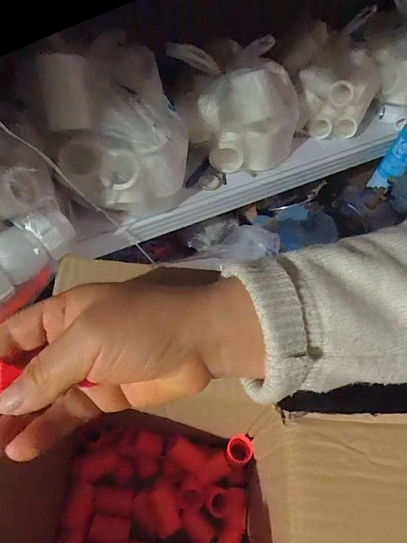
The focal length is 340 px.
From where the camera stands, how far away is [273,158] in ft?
2.211

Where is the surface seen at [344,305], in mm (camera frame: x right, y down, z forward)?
(75, 18, 179)

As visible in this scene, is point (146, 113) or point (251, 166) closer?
point (146, 113)

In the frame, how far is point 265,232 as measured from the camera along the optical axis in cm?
50.4

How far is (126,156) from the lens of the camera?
50.9cm

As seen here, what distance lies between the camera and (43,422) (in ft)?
0.553

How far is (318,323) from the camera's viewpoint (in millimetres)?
179

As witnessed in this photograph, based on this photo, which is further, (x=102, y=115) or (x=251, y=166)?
(x=251, y=166)

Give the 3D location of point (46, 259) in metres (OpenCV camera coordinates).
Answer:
(-0.231, -0.018, 0.494)

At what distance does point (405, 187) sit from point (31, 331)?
827 millimetres

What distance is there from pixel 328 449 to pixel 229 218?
1.980 ft

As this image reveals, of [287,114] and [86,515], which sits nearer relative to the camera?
[86,515]

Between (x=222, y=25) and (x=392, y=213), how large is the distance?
0.510m

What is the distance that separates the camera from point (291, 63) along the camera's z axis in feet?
2.501

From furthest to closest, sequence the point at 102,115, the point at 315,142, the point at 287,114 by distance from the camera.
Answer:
the point at 315,142
the point at 287,114
the point at 102,115

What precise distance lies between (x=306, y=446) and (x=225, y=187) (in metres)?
0.530

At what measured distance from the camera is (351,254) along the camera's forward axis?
19.3 cm

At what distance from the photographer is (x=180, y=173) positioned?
0.572m

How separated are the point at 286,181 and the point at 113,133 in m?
0.382

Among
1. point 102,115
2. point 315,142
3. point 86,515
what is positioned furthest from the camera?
point 315,142

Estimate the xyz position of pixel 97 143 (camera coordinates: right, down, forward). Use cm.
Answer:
(-15.8, -19.0, 50.0)

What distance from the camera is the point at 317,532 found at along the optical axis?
18.4cm

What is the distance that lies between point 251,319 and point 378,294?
0.248 feet
